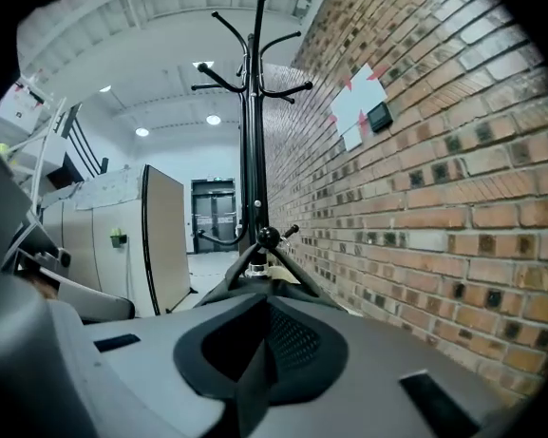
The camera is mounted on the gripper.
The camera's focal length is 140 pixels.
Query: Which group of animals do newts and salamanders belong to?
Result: The amphibians
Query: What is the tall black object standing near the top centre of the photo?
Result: It is a coat rack with several curved arms.
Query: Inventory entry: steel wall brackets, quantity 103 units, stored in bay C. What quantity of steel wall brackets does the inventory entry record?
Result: The entry records a quantity of 103 units.
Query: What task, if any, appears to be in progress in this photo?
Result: No clear task is visible.
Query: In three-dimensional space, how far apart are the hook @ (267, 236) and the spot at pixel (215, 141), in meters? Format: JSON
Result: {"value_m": 6.03}
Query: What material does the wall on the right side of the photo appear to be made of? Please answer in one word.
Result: Brick
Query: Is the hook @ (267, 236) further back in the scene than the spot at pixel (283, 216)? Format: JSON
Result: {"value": false}
